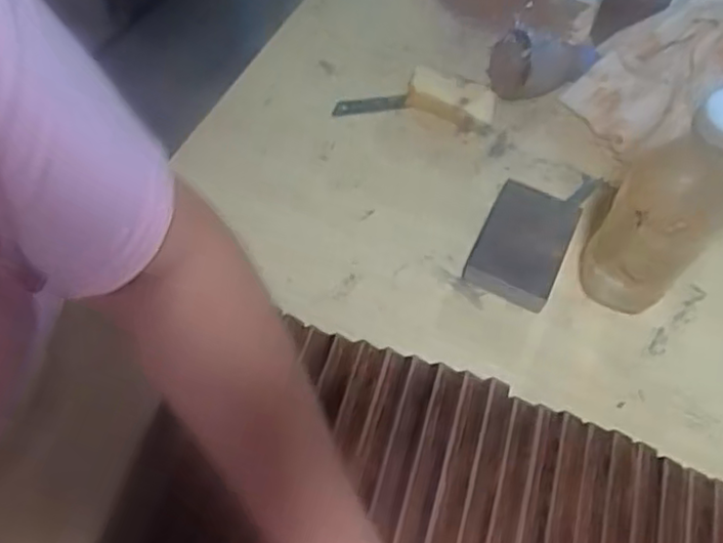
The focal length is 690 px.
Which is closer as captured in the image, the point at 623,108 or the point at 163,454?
the point at 163,454

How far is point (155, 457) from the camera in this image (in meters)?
0.455

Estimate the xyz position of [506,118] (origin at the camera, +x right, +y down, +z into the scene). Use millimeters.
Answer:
(139, -147, 661)

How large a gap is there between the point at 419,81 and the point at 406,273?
0.193 m

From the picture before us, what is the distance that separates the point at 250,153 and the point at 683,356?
403 millimetres

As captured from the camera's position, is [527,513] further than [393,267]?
No

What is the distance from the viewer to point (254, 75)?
2.151ft

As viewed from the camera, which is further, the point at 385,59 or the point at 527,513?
the point at 385,59

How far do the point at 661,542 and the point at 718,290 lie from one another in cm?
24.9

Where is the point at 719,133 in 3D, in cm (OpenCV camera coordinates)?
(20.8, -8.0, 40.1)

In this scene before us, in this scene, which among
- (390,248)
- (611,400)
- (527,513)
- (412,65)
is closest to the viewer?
(527,513)

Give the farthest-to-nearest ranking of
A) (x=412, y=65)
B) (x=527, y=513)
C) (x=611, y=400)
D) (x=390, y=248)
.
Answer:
(x=412, y=65) → (x=390, y=248) → (x=611, y=400) → (x=527, y=513)

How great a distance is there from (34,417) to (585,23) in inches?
25.99

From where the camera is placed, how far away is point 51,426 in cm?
46.5

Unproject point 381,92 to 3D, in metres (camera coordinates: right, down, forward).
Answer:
(0.020, -0.178, 0.688)

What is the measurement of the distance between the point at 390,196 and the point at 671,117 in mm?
253

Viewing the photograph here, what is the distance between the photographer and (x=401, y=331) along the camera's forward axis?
547 mm

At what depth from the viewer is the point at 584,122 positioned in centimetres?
65.9

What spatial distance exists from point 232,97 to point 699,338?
1.498ft

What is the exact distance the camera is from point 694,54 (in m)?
0.615

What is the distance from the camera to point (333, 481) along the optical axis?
36.0cm

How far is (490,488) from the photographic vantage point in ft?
1.434

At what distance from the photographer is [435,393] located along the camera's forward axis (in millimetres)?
467
